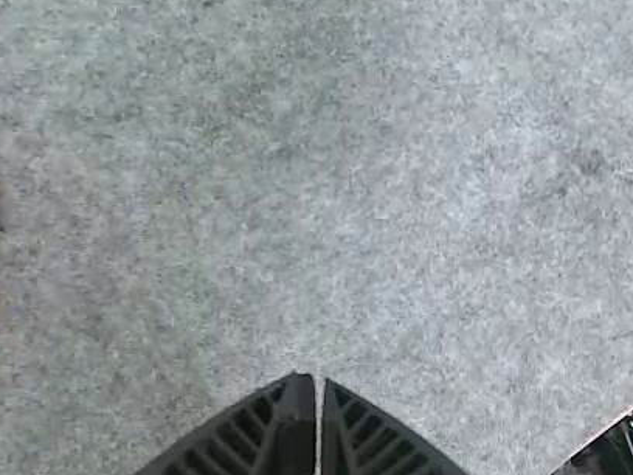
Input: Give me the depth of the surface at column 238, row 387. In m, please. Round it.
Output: 0.26 m
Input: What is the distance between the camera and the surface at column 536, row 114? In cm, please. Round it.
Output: 29 cm
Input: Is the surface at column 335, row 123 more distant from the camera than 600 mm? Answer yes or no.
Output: no
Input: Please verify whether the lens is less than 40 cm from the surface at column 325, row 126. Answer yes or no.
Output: yes
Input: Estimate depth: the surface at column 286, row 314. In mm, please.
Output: 266 mm
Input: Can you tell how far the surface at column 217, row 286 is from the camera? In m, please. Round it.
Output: 0.26 m
